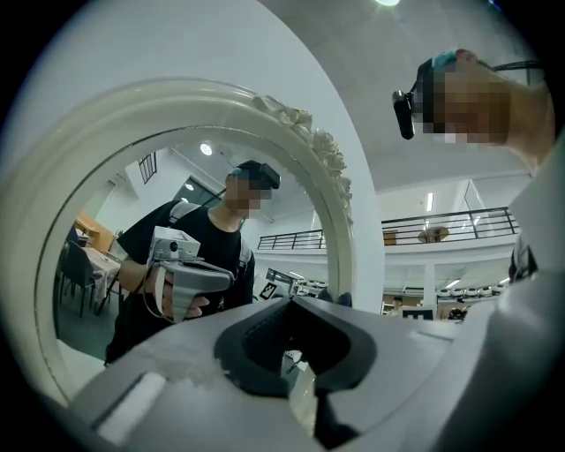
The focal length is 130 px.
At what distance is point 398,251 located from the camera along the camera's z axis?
288.0 cm

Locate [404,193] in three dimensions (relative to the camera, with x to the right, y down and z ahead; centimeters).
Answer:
(376.5, -113.4, 330.9)

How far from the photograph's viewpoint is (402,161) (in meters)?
2.723

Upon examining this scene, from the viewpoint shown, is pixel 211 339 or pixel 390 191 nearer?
pixel 211 339

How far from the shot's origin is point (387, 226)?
3.421 meters

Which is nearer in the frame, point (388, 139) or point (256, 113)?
point (256, 113)

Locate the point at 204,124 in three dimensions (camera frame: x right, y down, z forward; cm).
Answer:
(-8.8, -11.4, 10.9)

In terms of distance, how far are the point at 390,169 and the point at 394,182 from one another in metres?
0.467

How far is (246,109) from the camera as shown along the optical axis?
121 millimetres

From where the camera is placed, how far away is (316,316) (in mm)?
75

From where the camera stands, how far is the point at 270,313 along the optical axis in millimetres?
81

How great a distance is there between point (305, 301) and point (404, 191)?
16.891 feet

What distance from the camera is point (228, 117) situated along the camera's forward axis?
11.7 centimetres

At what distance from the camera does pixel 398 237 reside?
311.2 cm

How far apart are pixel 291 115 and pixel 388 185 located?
186.55 inches

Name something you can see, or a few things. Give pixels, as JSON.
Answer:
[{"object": "glass", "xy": [115, 230]}]

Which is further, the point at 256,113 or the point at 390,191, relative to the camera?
the point at 390,191

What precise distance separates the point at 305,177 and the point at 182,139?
21.5 cm
